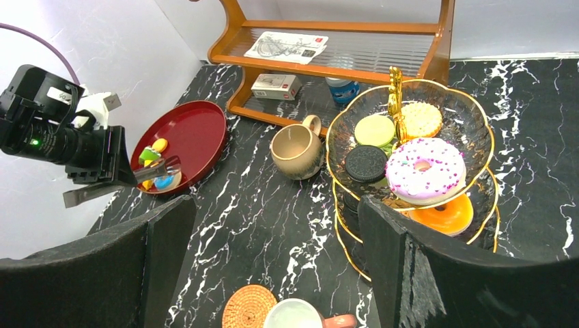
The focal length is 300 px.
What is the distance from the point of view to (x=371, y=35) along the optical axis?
1.800ft

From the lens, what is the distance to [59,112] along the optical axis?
1.328 ft

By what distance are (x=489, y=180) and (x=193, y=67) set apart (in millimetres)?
939

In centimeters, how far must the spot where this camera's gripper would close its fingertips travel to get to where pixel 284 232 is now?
42.9

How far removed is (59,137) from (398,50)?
544 millimetres

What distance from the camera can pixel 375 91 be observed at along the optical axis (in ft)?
1.129

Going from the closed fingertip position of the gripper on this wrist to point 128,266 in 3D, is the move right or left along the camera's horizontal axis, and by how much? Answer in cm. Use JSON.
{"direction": "left", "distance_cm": 4.0}

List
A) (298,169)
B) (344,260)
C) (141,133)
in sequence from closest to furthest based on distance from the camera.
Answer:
(344,260) < (298,169) < (141,133)

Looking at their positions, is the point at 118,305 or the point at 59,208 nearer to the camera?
the point at 118,305

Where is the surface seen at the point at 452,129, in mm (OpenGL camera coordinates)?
(163, 38, -296)

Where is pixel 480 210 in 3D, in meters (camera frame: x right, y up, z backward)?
(0.218, -0.049, -0.336)

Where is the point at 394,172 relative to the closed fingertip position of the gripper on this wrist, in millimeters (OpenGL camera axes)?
(104, 13, -122)

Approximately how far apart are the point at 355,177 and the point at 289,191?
0.317m

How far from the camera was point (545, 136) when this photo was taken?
19.18 inches

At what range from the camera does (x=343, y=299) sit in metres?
0.466

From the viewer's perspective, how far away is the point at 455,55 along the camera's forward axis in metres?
0.640

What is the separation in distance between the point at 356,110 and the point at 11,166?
765mm

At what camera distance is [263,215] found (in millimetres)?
601

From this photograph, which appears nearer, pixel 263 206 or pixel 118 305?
pixel 118 305

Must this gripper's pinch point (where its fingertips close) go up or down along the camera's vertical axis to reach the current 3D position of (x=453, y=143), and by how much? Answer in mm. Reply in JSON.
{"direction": "up", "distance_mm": 41}

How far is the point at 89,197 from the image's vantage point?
466mm

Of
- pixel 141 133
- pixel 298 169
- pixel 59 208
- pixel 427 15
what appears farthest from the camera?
pixel 141 133

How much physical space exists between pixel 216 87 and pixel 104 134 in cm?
48.1

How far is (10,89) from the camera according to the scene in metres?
0.383

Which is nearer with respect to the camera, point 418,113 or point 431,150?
point 431,150

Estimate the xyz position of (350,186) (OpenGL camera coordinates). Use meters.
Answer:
(0.061, -0.019, -0.301)

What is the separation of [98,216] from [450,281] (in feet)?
2.997
